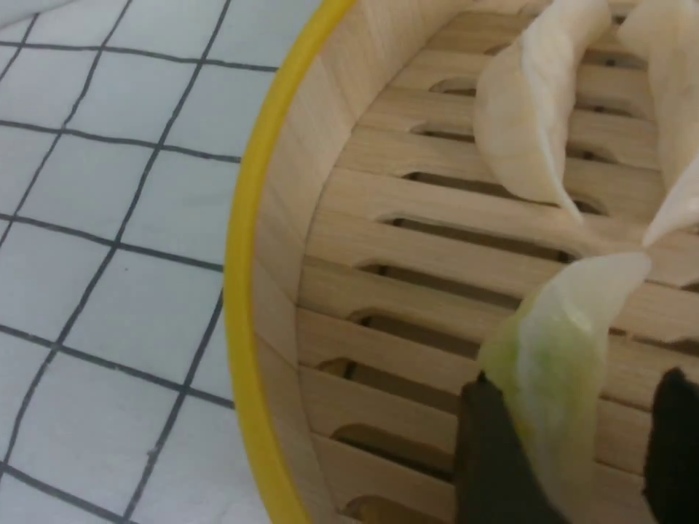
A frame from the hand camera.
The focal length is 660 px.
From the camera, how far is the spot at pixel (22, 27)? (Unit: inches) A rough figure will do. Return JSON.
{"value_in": 11}

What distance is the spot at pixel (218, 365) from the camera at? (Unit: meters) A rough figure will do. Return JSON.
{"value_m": 0.20}

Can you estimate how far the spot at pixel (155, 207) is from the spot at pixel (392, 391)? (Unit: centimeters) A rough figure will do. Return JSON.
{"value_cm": 12}

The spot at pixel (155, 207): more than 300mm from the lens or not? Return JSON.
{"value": false}

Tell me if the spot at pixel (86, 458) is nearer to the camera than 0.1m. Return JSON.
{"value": false}

